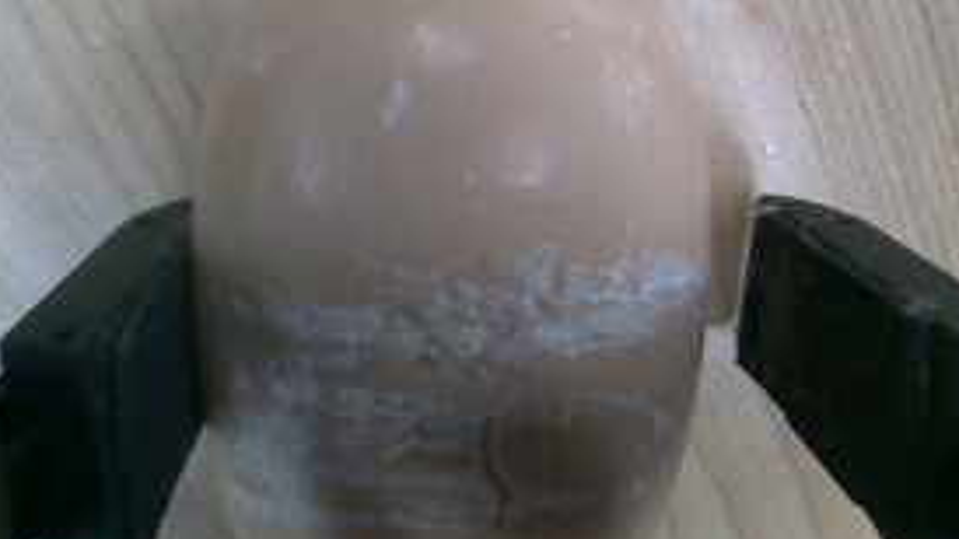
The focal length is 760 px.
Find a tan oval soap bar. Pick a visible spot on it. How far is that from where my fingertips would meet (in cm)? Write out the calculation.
Where the fingertips would meet: at (503, 264), depth ~ 11.2 cm
Tan oval soap bar: at (453, 183), depth ~ 6.6 cm
Ahead = object depth - fingertip depth = 6.6 - 11.2 = -4.6 cm
Right of the fingertips ~ -0.8 cm
Down from the fingertips ~ -1.0 cm
Total distance = sqrt(ahead**2 + right**2 + down**2) = sqrt((-4.6)**2 + (-0.8)**2 + (-1.0)**2) = 4.8 cm
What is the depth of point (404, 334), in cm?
7.0
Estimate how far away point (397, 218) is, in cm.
6.7
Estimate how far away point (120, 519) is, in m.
0.063
